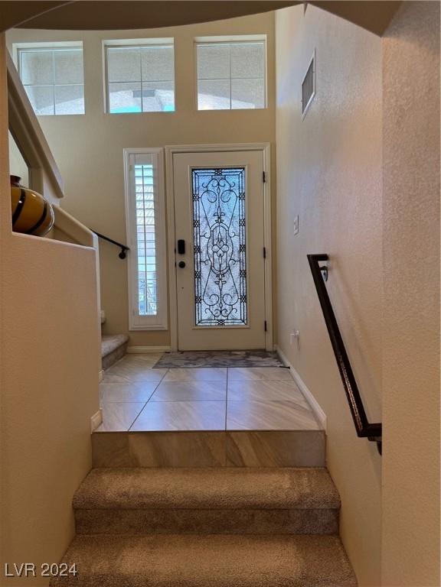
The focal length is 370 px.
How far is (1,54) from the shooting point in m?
1.12

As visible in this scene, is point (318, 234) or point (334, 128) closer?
point (334, 128)

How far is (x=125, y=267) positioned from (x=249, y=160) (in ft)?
5.19

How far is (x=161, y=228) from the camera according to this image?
3.63 m

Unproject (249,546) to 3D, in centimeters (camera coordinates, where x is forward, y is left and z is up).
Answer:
(153, -12, -104)

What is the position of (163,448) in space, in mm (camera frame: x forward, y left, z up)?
(1804, 276, -750)

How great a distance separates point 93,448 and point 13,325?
3.01ft

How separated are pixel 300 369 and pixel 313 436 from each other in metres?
0.68

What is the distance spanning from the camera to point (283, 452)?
178cm

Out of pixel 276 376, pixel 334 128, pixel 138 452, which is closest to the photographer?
pixel 334 128

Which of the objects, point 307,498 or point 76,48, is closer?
point 307,498

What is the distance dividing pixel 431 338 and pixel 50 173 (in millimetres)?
2236

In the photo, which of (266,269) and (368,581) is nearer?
(368,581)

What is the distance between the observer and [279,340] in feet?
11.5

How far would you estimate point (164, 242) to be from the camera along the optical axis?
3.63 m

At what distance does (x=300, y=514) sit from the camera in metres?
1.59

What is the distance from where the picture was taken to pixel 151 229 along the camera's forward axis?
3.65 m

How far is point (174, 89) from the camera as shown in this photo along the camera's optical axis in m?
3.58

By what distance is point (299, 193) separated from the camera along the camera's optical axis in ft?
7.70

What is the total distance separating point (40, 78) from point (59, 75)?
189 millimetres

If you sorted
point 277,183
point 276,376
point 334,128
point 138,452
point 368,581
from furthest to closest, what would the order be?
point 277,183
point 276,376
point 138,452
point 334,128
point 368,581

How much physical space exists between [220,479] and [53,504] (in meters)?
0.69

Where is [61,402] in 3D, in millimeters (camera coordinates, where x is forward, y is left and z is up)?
(1503, 641, -440)
